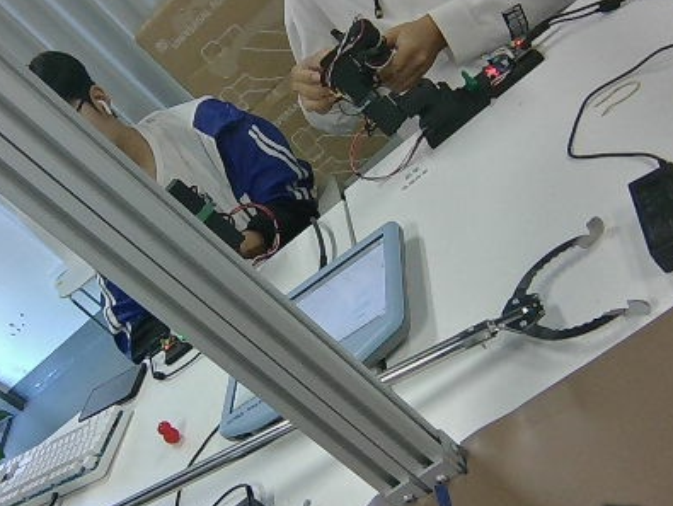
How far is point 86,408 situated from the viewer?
139.4cm

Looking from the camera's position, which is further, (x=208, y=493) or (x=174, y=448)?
(x=174, y=448)

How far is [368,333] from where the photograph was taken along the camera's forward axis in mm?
897

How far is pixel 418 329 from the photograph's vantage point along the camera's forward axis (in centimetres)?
89.9

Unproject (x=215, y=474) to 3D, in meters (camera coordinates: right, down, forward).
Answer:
(-0.150, 0.274, 0.979)

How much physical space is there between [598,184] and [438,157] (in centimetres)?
32.0

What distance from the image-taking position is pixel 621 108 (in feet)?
2.994

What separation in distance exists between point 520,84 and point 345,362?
2.230 feet

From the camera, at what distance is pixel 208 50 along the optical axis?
284.7cm

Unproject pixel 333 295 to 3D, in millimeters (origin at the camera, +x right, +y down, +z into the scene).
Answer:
(-5, 54, 1011)

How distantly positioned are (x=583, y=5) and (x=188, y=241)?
848 millimetres

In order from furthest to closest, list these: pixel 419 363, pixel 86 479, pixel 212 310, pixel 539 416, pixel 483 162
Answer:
pixel 86 479 > pixel 483 162 > pixel 419 363 > pixel 539 416 > pixel 212 310

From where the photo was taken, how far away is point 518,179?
3.139 ft

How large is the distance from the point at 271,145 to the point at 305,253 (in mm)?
407

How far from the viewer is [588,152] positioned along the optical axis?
2.942ft

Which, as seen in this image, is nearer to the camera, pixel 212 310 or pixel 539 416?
pixel 212 310

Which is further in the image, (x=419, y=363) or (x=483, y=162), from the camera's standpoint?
(x=483, y=162)

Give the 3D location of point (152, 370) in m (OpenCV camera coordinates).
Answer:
(-0.306, 0.196, 1.307)

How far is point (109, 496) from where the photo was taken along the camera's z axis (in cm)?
113.3

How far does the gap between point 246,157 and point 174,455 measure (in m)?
0.648

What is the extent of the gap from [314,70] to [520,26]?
1.127 ft

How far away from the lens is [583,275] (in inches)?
30.55

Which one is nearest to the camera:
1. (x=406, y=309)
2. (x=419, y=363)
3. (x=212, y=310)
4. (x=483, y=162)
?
(x=212, y=310)
